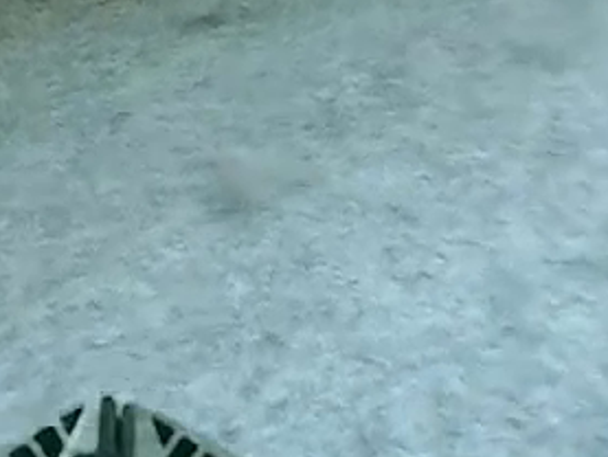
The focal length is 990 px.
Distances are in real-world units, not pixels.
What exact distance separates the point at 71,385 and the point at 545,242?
0.431 ft

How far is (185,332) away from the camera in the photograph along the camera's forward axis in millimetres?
249

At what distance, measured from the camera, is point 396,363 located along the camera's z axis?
0.24 m

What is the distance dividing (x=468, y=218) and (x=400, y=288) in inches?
1.38

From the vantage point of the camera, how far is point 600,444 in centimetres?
22.6

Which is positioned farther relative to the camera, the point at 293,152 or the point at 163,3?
the point at 163,3

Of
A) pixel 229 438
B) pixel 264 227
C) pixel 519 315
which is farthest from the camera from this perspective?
pixel 264 227

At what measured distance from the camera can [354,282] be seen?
0.26 metres

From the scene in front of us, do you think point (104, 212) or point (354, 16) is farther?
point (354, 16)

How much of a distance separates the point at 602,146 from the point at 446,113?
0.05 metres

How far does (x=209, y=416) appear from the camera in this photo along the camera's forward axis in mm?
230

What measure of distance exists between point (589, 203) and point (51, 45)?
19.2 centimetres

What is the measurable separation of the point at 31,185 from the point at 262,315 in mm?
88

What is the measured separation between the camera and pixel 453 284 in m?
0.26

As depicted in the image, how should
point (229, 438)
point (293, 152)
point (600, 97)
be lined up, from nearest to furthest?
1. point (229, 438)
2. point (293, 152)
3. point (600, 97)

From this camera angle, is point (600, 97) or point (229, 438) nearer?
point (229, 438)

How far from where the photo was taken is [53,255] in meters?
0.27

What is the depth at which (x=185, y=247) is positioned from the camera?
27.4 cm

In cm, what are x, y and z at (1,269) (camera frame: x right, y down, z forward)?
(-8.4, 1.1, 26.6)

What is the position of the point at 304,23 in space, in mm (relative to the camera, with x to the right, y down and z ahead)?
(0, -74, 361)

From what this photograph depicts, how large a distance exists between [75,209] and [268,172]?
59mm

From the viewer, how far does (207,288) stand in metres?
0.26

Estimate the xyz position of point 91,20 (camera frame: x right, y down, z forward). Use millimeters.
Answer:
(-79, -78, 364)
